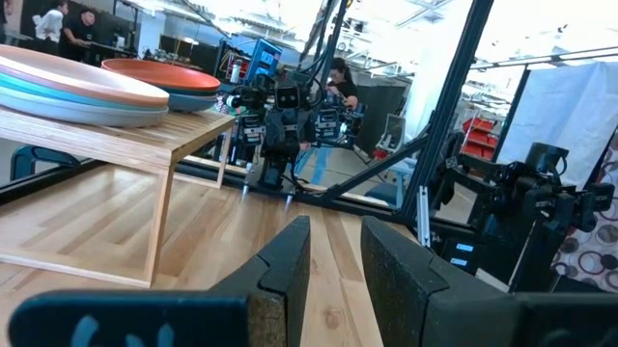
Give me the side offset to the blue plate at <87, 100>, measured from the fingertips. Answer in a sentence.
The side offset from the fingertips to the blue plate at <87, 100> works out to 23.4 centimeters left.
Determine, in the wrist camera frame, whether the TCP must shift up or down to point straight at the blue plate at <87, 100>. Answer in a sentence.
For the jaws to point directly at the blue plate at <87, 100>, the camera frame direction is up.
Would the blue plate at <87, 100> remain out ahead of the end effector after it moves 10 centimeters forward? Yes or no?
Yes
